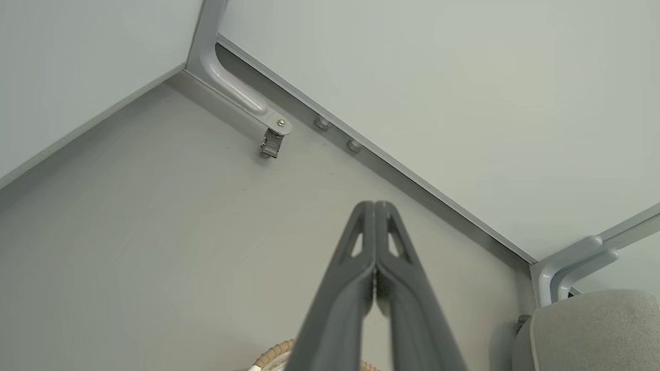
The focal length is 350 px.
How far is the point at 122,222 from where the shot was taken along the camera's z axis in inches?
21.11

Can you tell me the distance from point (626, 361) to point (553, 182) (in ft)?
1.334

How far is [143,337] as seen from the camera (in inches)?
17.85

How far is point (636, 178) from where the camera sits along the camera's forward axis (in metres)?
0.678

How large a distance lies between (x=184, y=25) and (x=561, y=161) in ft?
2.542

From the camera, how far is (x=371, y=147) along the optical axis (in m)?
0.846

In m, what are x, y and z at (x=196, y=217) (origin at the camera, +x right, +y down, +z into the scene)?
(-0.222, 0.055, 0.600)

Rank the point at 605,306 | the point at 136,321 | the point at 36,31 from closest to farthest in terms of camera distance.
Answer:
the point at 36,31 → the point at 136,321 → the point at 605,306

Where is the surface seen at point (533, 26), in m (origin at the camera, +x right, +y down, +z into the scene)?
(0.357, -0.281, 0.593)

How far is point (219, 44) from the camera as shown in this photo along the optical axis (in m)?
0.839

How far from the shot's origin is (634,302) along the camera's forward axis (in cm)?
52.3

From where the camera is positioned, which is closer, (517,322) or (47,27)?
(47,27)

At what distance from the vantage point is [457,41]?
0.649 metres

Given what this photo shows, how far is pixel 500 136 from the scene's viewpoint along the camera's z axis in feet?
2.385

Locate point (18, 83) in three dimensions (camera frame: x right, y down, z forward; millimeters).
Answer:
(-300, -98, 358)

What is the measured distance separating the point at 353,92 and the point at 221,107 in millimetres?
290

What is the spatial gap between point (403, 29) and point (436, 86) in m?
0.129

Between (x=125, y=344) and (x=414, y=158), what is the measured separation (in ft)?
2.171

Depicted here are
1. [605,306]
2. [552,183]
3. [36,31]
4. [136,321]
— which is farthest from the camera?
[552,183]

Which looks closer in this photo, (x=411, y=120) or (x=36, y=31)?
(x=36, y=31)

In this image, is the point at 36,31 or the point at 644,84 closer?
the point at 36,31

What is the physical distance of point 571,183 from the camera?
28.92 inches

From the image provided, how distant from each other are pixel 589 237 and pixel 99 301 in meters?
1.011
